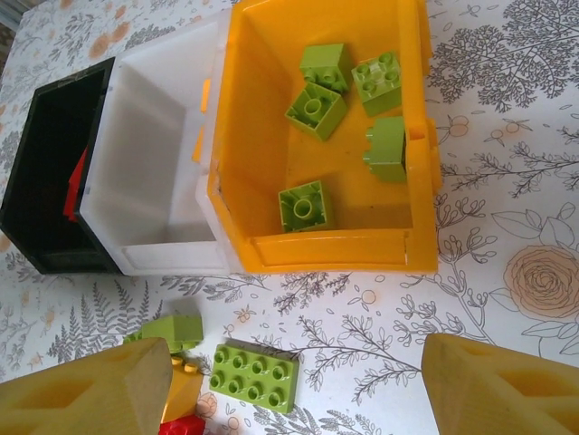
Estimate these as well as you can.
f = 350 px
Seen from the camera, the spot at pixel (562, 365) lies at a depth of 7cm.
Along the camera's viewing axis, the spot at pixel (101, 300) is 34cm out.
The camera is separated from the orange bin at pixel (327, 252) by 20cm.
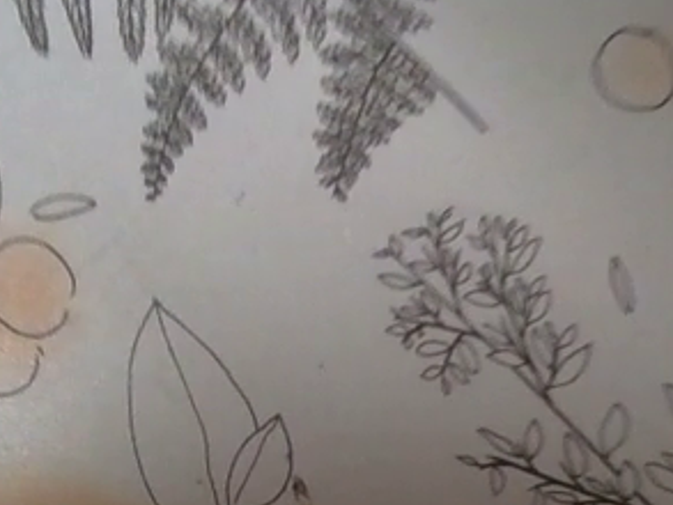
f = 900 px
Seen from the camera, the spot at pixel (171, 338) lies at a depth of 10cm.
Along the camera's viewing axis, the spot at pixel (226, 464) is 9cm out.
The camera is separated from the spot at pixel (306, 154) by 9cm.
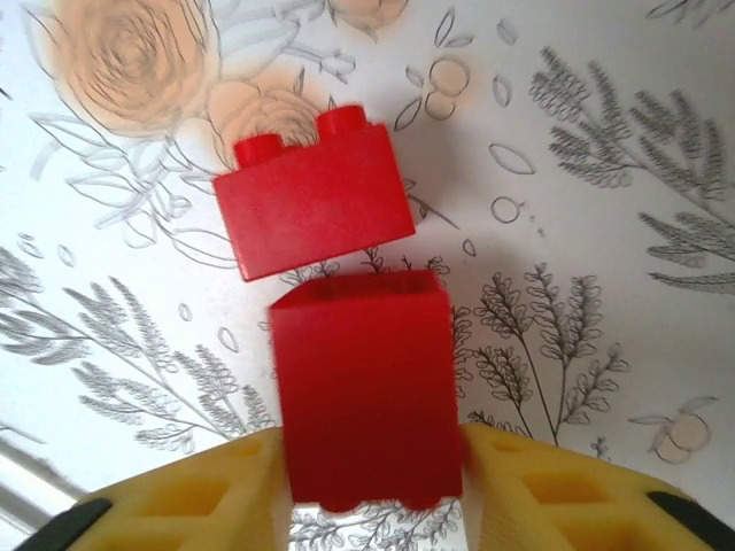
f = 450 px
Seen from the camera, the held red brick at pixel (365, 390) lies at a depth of 8cm.
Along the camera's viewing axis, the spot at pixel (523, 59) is 10cm out.
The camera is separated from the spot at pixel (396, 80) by 10cm.
